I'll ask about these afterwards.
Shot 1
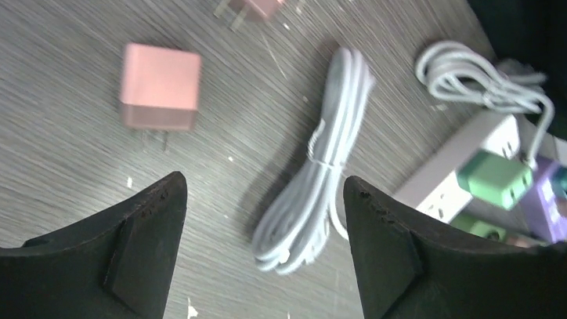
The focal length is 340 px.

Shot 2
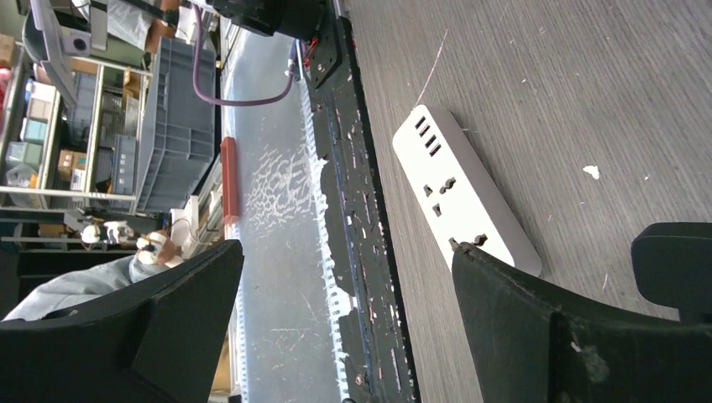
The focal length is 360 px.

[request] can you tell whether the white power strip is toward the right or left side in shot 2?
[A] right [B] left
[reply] A
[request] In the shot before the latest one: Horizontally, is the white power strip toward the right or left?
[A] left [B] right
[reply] B
